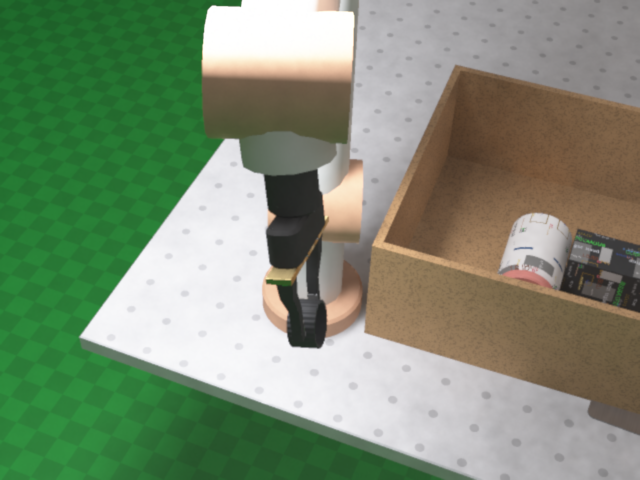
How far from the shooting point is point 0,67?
3.13 metres

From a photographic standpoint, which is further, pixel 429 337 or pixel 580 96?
pixel 580 96

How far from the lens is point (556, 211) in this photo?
5.114ft

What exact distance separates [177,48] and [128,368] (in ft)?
4.08

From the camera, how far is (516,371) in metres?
1.33

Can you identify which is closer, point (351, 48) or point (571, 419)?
point (351, 48)

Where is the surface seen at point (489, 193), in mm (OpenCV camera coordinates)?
(260, -71, 1582)

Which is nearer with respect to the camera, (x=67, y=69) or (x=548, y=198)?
(x=548, y=198)

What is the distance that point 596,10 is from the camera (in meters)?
1.95

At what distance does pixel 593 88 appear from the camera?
1779 millimetres

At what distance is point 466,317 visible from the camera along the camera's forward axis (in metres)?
1.30

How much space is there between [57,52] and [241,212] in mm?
1874

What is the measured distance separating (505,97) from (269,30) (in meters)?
0.81

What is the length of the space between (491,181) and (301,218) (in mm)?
797

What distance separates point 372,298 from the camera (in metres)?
1.33

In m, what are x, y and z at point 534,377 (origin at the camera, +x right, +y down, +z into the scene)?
(0.276, 0.177, 1.329)

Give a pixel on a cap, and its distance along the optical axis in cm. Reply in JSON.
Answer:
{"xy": [311, 324], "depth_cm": 90.5}

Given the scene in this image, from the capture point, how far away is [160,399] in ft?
7.57
